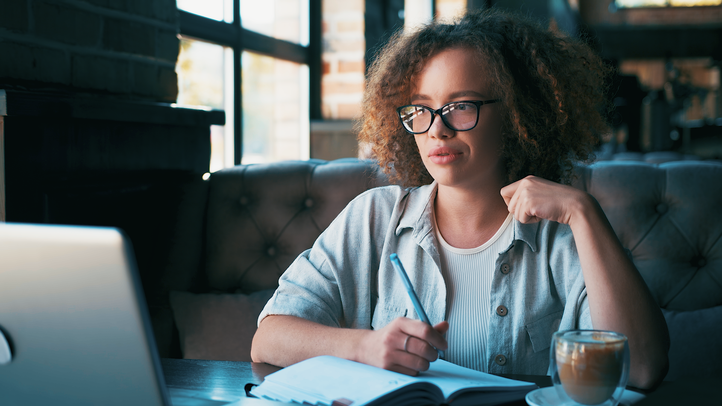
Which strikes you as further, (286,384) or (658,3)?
(658,3)

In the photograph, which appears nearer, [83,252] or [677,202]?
[83,252]

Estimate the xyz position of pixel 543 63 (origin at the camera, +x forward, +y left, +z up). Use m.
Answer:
(1.21, -0.38, 0.29)

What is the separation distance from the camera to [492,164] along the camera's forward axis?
121 centimetres

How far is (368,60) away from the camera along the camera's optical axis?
3.60 meters

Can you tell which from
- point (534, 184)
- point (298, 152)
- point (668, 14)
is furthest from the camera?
point (668, 14)

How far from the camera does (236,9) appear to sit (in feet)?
8.57

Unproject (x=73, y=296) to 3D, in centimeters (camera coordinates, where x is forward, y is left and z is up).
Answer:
(54, 26, -9)

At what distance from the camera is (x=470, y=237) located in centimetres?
123

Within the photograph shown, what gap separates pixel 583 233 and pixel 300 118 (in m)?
2.69

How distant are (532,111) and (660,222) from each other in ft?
1.91

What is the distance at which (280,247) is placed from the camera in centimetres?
176

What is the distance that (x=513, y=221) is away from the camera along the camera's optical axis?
1.17 m

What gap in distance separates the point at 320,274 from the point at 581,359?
63 cm

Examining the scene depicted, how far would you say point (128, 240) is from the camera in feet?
1.73

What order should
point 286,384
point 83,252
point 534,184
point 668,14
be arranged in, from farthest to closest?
1. point 668,14
2. point 534,184
3. point 286,384
4. point 83,252

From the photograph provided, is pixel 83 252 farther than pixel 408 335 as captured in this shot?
No

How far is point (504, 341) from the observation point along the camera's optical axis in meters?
1.11

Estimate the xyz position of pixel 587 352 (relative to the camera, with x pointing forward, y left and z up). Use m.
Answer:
(0.68, -0.26, -0.17)

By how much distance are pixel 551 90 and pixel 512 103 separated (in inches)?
4.5

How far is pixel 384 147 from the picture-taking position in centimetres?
146

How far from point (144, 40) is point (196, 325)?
849 mm

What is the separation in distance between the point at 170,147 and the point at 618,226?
51.0 inches
